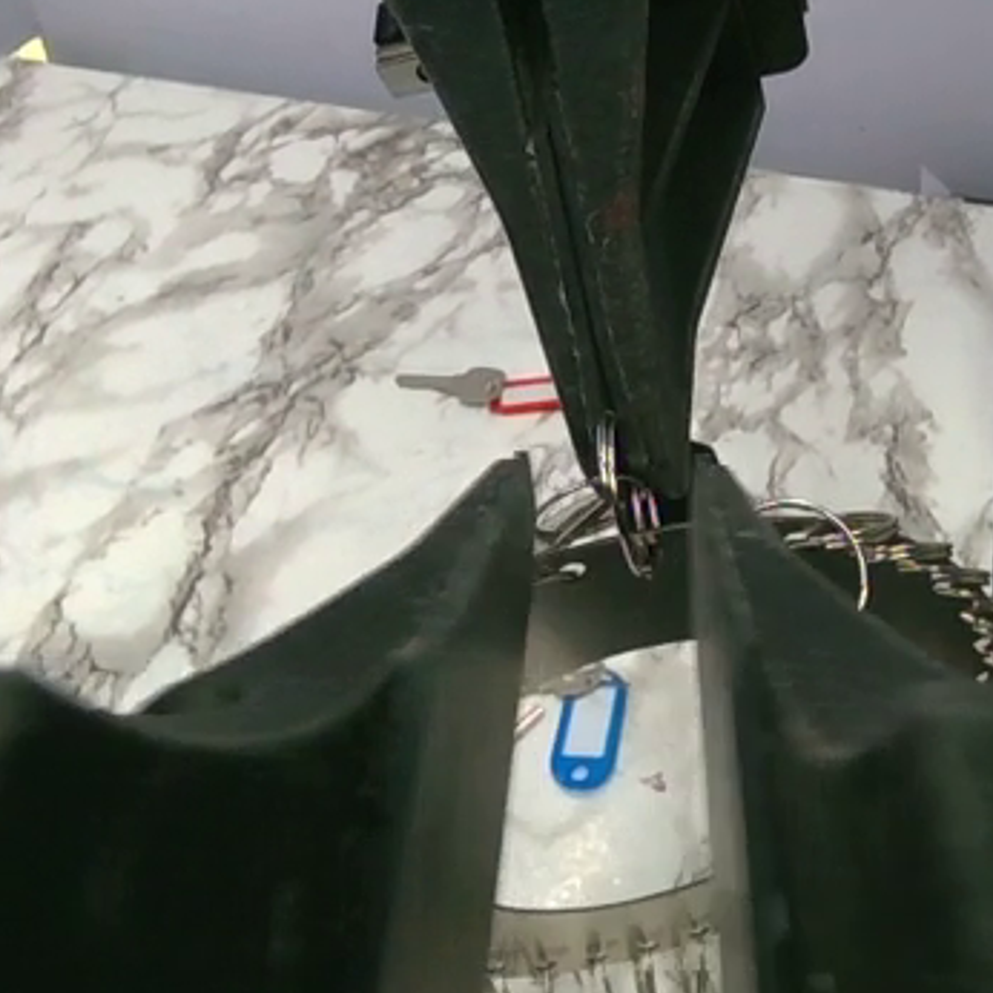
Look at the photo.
Query: If the gripper must move away from the silver key near x=474, y=388, should it shift left or right in this view?
Result: Right
Query: To nudge the silver key near x=474, y=388 with the gripper, which way should the gripper head, left or right, from the camera's view?
Result: Left
